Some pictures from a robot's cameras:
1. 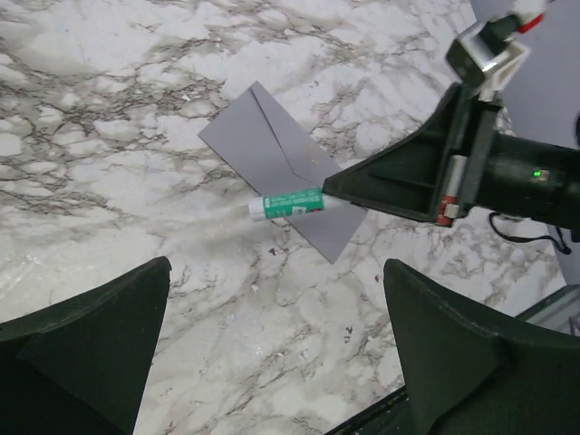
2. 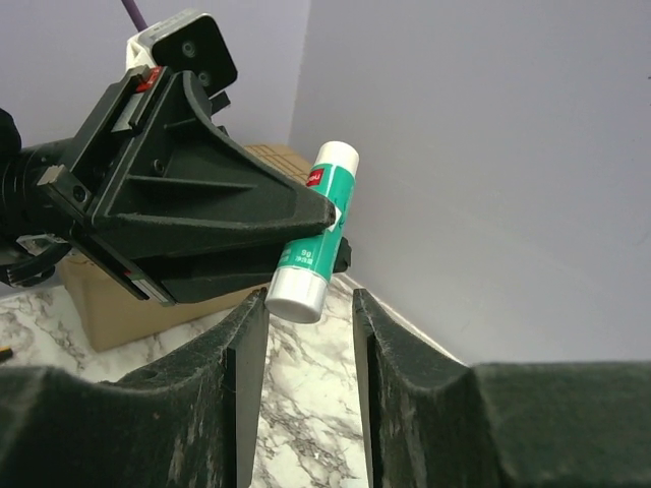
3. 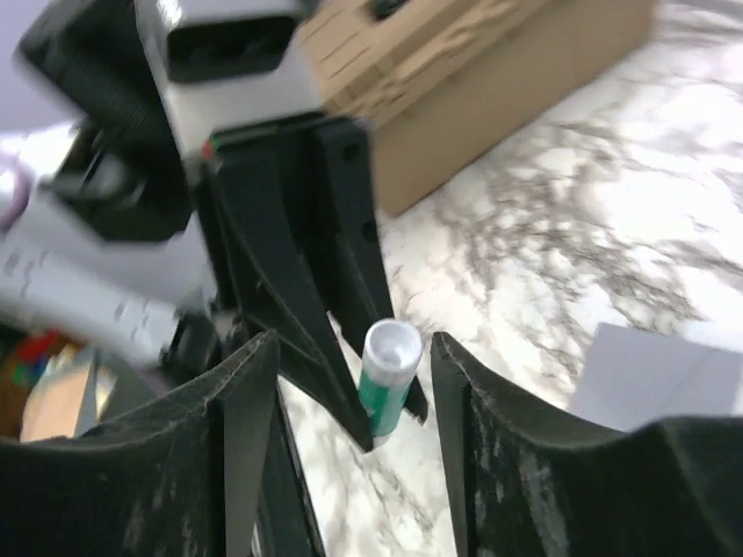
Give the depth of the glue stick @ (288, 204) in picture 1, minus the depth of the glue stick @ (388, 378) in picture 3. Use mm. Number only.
129

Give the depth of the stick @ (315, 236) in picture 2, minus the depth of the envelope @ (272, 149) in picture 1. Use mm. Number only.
-292

